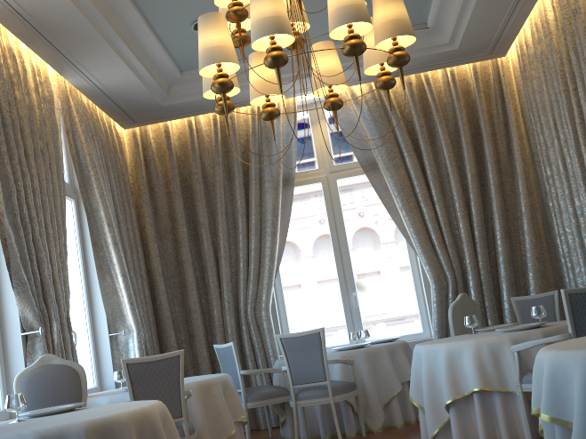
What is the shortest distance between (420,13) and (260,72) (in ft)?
12.4

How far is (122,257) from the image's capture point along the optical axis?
28.2 ft

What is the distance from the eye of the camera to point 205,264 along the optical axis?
991 centimetres

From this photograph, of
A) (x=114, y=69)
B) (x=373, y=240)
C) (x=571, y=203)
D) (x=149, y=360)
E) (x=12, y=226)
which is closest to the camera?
(x=149, y=360)

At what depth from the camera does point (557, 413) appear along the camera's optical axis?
12.3 ft

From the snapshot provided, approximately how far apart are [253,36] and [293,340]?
367cm

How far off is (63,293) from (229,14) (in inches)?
125

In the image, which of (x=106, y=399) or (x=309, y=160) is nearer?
(x=106, y=399)

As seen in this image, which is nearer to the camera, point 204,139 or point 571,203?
point 571,203

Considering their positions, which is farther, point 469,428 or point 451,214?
point 451,214

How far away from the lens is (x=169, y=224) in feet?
33.7

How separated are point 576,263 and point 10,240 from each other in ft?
19.8

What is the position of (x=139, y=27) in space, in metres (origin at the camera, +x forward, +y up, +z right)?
(7.66, 1.89, -1.51)

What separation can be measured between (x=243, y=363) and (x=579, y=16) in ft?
17.9

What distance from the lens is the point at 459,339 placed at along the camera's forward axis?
657 cm

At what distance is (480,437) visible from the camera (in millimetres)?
6219

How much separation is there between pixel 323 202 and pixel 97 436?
13148 mm

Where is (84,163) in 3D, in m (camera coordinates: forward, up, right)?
(8.50, 0.61, -2.29)

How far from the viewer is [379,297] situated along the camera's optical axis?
54.4 ft

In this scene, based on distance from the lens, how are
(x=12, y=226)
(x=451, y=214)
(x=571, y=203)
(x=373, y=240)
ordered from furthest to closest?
(x=373, y=240) > (x=451, y=214) > (x=571, y=203) > (x=12, y=226)

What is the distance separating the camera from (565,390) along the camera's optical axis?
3.72 m

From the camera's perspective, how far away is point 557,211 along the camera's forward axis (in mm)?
9244

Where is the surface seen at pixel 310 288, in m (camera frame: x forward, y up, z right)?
(16.70, -1.45, 0.37)
